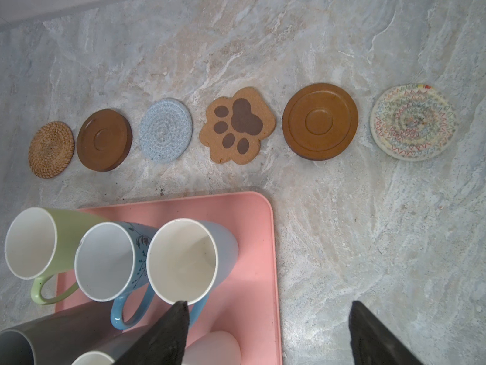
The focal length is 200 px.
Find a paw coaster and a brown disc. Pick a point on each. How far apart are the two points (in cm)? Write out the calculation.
Paw coaster: pixel (241, 123), depth: about 33.3 cm
Brown disc: pixel (320, 117), depth: about 31.0 cm
Offset in the image plane: about 12.3 cm
Depth offset = 33.3 - 31.0 = 2.3 cm
Distance = sqrt(offset in the image plane^2 + depth offset^2) = sqrt(12.3^2 + 2.3^2) = 12.5 cm
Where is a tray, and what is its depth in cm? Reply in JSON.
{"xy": [241, 311], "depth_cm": 30.0}
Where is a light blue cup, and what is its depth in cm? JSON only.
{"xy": [113, 248], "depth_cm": 27.9}
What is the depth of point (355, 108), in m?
0.30
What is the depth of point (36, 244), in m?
0.29
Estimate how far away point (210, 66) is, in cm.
36.5
